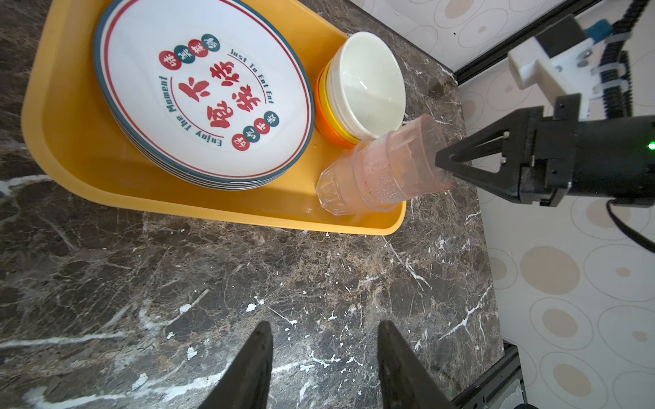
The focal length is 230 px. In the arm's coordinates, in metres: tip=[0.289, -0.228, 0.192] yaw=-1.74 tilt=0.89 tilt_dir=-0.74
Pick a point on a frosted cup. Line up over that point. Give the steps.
Frosted cup: at (387, 171)
Going straight down, the gripper lands at: (224, 294)
Error right in the image ≈ 0.112 m
Error up in the image ≈ 0.110 m
Image right, in the arm's axes = (cos(yaw), sin(yaw)) = (cos(-1.74), sin(-1.74)) = (-0.168, -0.986)
Image up, in the arm's axes = (-sin(yaw), cos(yaw)) = (0.986, -0.168)
Move = error right × image right + error up × image up = 0.112 × (-0.168, -0.986) + 0.110 × (0.986, -0.168) = (0.090, -0.129) m
Goal = tip + move = (0.289, -0.228) + (0.090, -0.129) = (0.379, -0.357) m
Distance to move = √(0.090² + (-0.129)²) = 0.157 m
Lined up already (within 0.02 m)? 0.157 ≥ 0.02, so no
